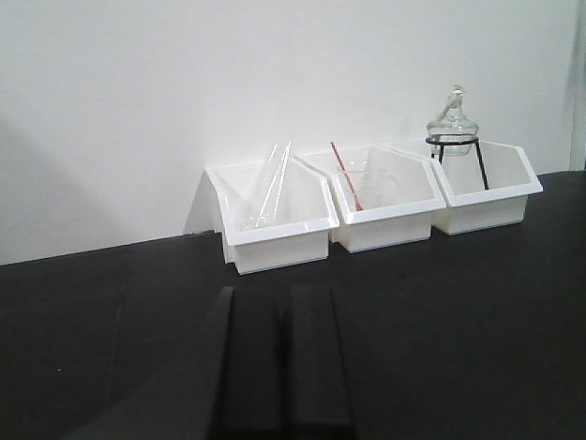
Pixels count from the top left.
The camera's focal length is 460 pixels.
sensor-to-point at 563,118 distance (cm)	96
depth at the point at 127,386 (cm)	43
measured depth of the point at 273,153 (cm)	80
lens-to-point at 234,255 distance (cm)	61
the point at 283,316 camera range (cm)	10
